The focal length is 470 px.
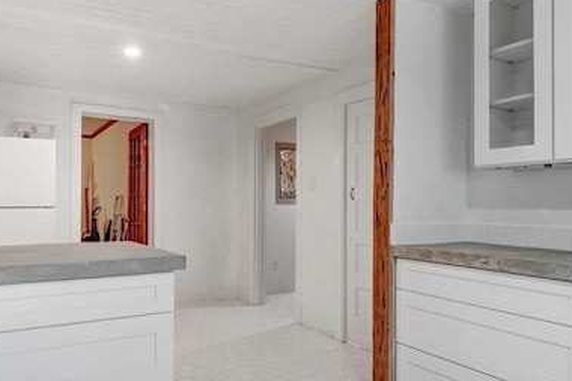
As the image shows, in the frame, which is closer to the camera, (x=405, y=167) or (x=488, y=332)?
(x=488, y=332)

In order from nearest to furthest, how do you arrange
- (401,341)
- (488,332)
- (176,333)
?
(488,332), (401,341), (176,333)

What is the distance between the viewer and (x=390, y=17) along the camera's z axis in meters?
2.66

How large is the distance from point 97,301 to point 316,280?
283 centimetres

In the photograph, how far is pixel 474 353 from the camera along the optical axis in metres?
2.12

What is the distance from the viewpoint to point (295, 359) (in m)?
3.39

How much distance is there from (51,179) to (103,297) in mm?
2176

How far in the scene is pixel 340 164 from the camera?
398cm

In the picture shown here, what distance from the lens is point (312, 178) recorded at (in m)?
4.33

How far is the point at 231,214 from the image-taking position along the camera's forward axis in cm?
541

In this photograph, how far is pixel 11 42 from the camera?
10.3ft

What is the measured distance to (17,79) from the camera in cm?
397

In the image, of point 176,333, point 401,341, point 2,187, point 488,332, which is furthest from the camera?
point 176,333

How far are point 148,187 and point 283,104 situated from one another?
67.3 inches

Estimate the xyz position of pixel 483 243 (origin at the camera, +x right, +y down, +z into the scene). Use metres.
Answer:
(1.08, 0.30, 2.77)

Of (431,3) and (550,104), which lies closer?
(550,104)

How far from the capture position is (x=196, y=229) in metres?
5.15

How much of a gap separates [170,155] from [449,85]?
3.06m

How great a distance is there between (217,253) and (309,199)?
4.82 ft

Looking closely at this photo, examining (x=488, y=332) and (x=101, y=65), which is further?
(x=101, y=65)

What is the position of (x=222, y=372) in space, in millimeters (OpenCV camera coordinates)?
(-428, 1206, 3038)

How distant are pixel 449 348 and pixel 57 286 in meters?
1.72

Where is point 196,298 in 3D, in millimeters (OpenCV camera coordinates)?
(-1009, 1212, 5141)
